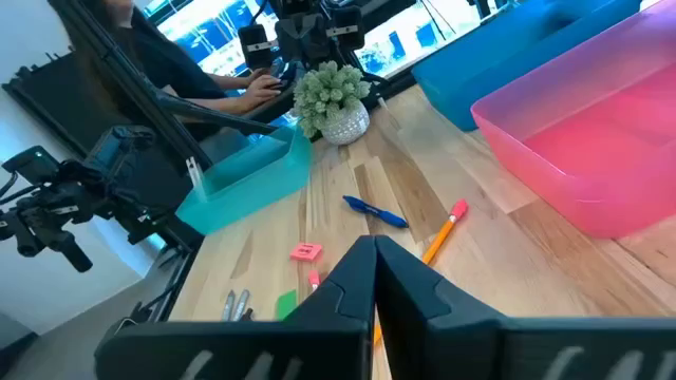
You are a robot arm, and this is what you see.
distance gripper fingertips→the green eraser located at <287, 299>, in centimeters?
Approx. 29.6 cm

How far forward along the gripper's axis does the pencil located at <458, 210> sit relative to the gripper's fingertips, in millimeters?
Approx. 219 mm

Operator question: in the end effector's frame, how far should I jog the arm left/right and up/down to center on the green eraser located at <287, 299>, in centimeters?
Left by 7.5 cm, then down by 18.8 cm

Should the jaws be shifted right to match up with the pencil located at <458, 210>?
Yes

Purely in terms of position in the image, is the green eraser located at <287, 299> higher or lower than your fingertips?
Lower

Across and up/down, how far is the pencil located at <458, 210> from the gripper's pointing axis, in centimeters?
Right by 10.2 cm, then down by 8.2 cm

